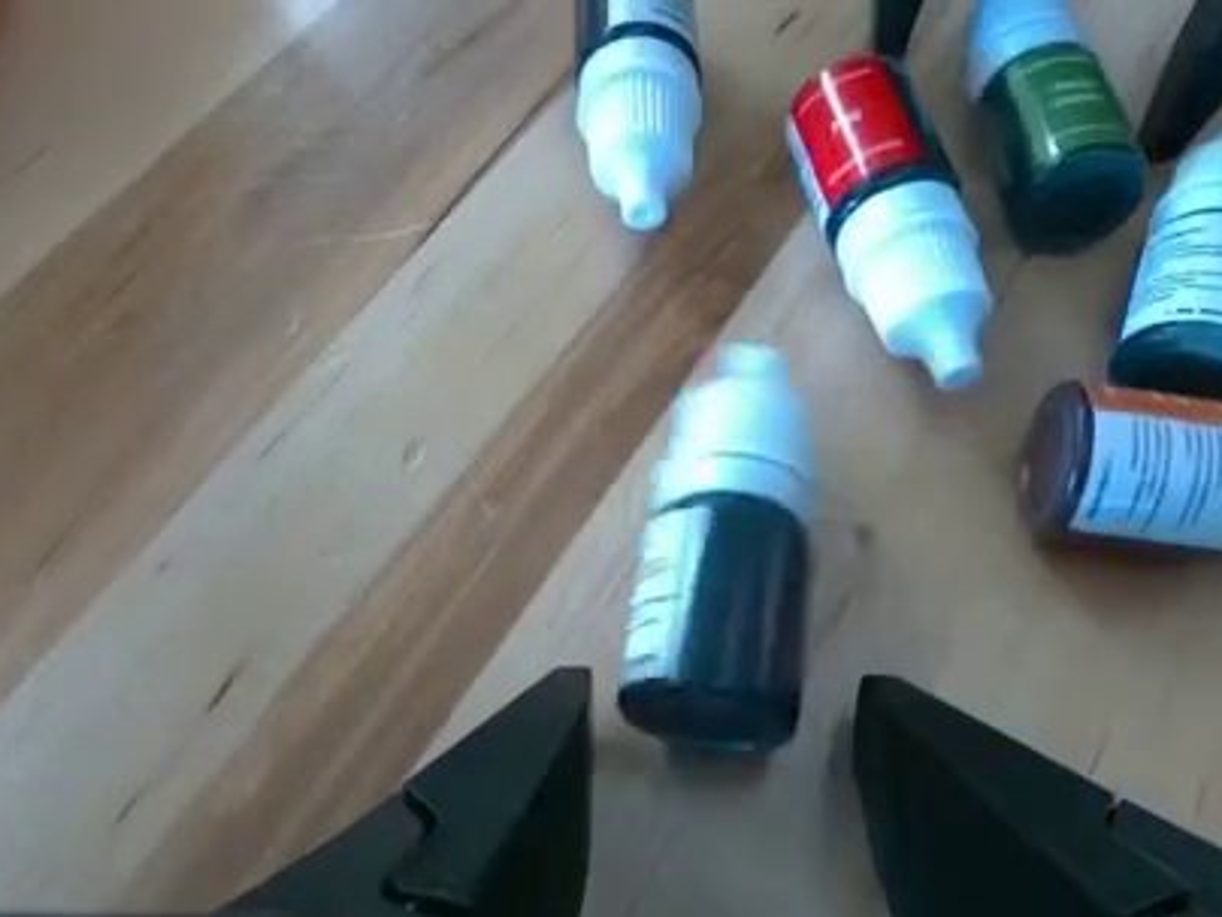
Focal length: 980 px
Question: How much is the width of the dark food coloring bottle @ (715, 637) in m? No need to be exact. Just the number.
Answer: 0.02

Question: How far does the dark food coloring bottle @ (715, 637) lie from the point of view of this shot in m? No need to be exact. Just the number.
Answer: 0.10

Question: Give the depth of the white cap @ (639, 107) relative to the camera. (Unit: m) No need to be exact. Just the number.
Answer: 0.13

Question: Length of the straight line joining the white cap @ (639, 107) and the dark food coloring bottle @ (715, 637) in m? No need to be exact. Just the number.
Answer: 0.08

